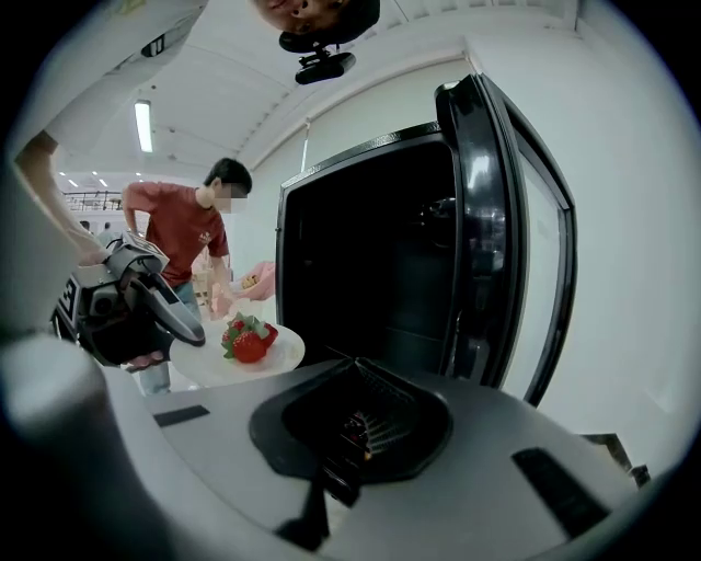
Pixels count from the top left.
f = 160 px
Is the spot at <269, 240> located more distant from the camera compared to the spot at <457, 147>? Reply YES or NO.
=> YES
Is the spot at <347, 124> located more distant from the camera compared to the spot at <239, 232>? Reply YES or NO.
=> NO
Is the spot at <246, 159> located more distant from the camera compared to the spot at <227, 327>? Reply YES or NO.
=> YES
